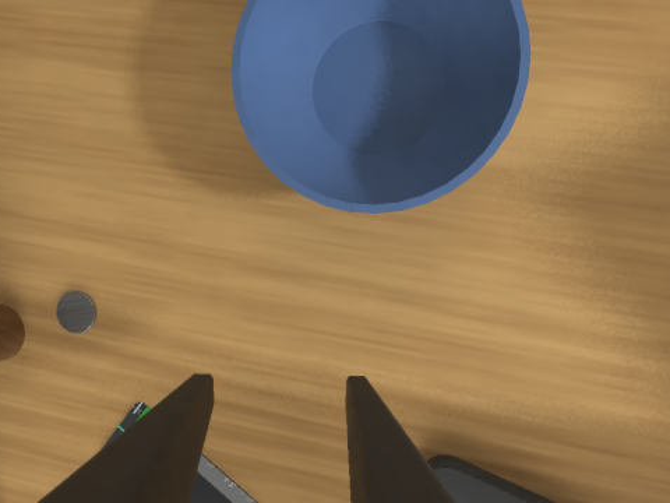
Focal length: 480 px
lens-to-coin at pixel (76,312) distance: 20.9 centimeters
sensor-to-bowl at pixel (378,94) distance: 18.6 centimeters
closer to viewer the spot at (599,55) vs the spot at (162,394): The spot at (599,55)
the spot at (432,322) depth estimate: 19.0 centimeters
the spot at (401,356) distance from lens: 19.2 centimeters
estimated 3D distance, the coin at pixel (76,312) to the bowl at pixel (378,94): 15.9 centimeters
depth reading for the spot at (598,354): 18.2 centimeters
